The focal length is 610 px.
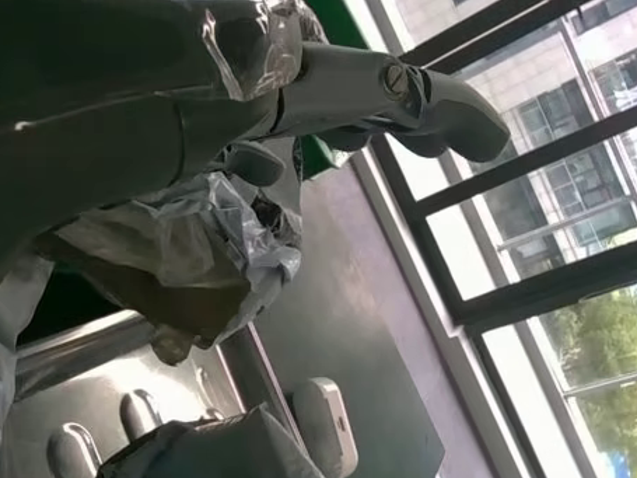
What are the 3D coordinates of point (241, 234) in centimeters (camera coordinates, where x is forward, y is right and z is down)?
(22.1, -2.8, -0.1)

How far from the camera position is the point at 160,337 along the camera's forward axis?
219 mm

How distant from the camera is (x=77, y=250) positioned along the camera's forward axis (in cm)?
20.3

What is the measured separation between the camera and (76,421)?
262 mm

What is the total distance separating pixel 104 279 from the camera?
8.16 inches

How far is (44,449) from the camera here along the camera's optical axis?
24.4 cm

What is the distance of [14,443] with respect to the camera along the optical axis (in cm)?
23.4

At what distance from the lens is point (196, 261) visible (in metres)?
0.221

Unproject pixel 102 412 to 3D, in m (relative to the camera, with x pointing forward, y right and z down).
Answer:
(0.276, -0.098, 0.079)

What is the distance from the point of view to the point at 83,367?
0.897 ft

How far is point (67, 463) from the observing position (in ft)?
0.821
